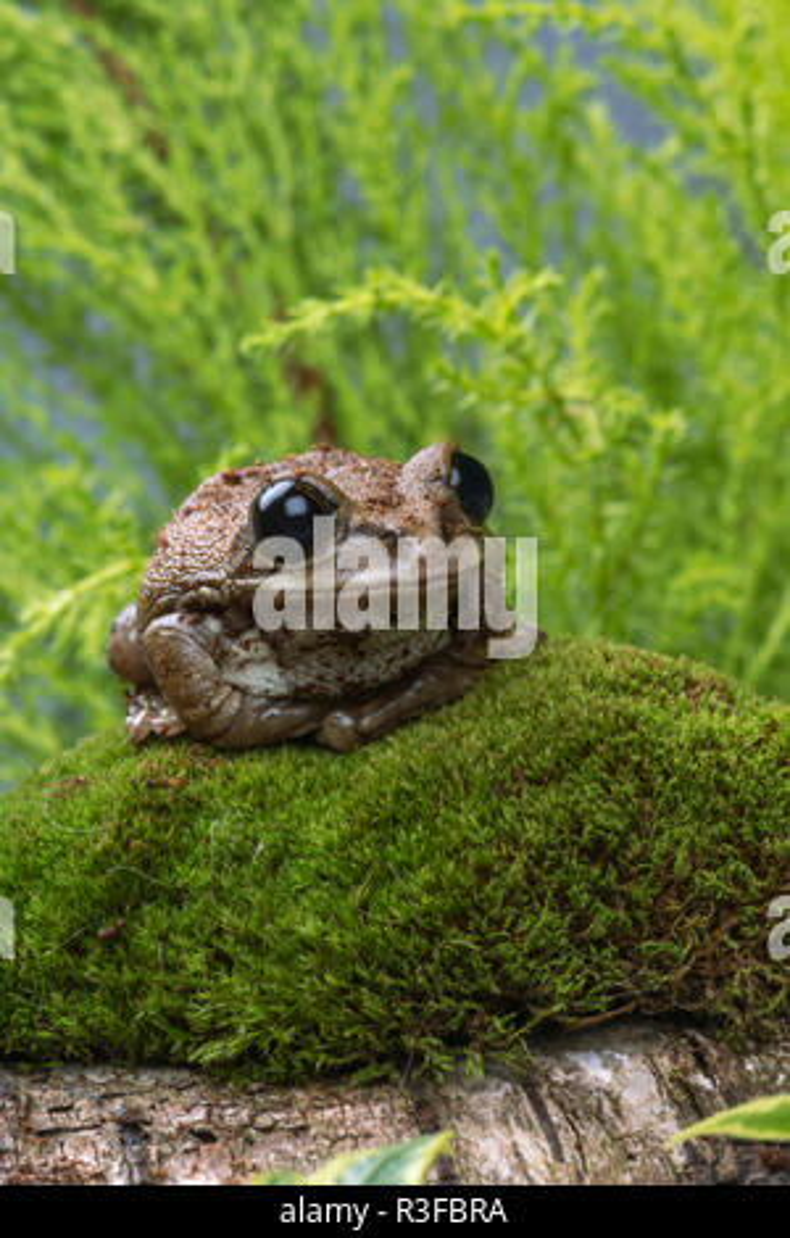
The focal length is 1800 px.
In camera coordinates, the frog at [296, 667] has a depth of 192 mm.
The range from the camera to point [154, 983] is 174 mm.
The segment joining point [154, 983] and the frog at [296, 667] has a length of 37 mm.
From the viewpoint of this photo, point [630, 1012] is 172 mm away.
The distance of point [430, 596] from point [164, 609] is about 31 mm.
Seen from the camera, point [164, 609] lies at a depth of 195 mm.
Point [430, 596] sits 184 mm from the camera.
